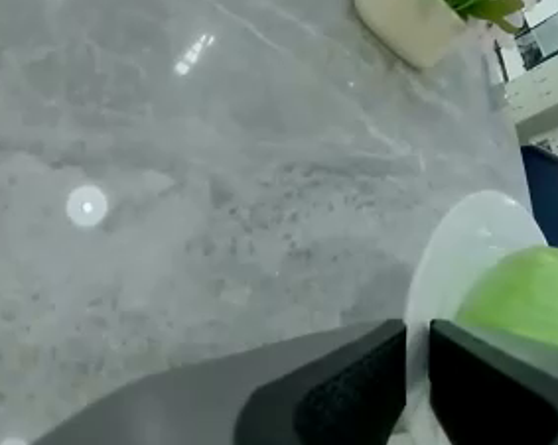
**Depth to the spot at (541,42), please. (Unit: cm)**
289.3 cm

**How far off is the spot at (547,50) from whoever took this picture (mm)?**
2771 mm

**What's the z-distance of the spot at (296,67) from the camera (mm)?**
204 mm

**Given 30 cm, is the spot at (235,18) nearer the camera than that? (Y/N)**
Y

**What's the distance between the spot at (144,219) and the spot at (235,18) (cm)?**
14.5 cm

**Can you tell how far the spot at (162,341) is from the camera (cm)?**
13.3 cm

